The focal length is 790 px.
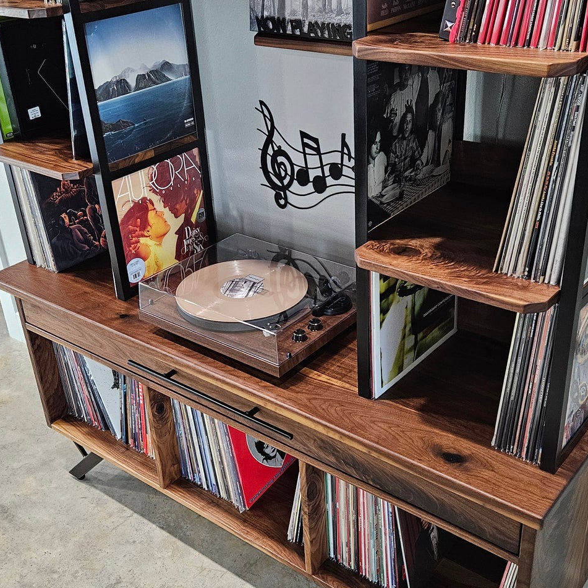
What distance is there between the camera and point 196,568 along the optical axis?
195 cm

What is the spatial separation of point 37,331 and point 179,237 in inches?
17.7

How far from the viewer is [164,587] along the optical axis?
190 cm

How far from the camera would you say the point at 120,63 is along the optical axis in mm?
1626

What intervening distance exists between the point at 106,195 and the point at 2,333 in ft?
5.04

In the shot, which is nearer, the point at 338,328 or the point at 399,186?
the point at 399,186

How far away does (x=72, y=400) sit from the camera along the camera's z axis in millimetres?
2146

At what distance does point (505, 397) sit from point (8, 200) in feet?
6.31

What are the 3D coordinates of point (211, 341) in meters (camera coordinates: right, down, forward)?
(-0.17, 0.10, 1.59)

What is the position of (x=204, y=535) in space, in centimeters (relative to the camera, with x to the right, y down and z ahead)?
(-23, 63, 205)

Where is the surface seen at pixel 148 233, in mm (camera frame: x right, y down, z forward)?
(-338, -140, 1818)

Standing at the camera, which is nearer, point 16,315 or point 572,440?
point 572,440

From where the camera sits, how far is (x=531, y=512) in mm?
1176

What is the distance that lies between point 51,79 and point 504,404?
1.25 meters

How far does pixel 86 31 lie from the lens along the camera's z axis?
155cm

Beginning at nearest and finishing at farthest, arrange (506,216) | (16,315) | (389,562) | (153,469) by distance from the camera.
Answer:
(506,216)
(389,562)
(153,469)
(16,315)

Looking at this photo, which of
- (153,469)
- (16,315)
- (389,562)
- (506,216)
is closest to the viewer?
(506,216)

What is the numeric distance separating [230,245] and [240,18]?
52 cm

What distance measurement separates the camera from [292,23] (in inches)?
59.2

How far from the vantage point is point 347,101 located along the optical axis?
1599mm

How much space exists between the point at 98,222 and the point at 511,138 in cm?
107

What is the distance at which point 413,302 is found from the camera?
145 centimetres

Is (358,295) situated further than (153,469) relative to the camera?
No
